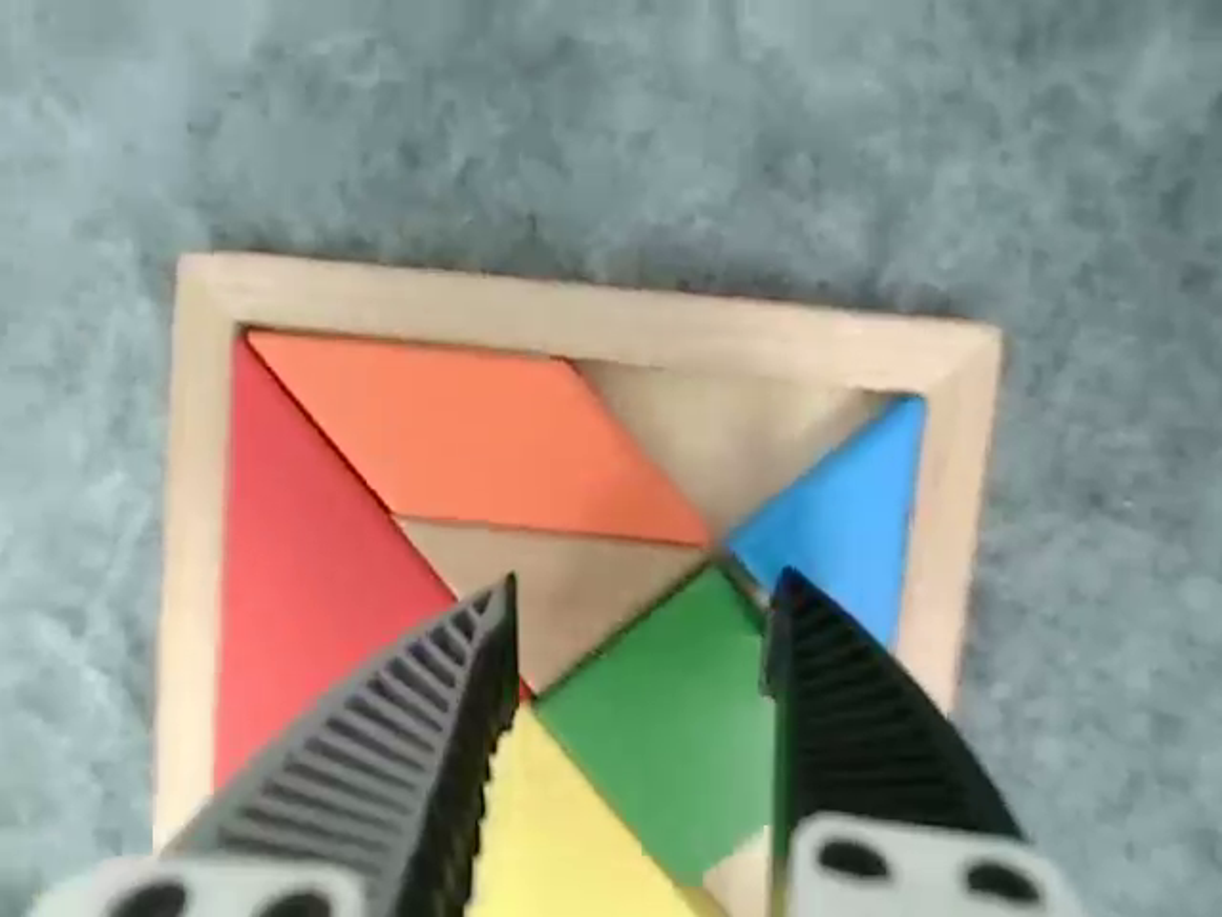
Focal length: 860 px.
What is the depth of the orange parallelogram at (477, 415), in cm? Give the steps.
True size: about 2.8 cm
Edge pixels: (466, 522), (485, 351)
Apparent size = sqrt((485 - 466)^2 + (522 - 351)^2) = 172 px
Distance from the camera = focal length * true size / apparent size = 860 * 2.8 / 172 = 14.0 cm
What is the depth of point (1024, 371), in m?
0.138
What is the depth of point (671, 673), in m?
0.141
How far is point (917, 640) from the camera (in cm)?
14.2
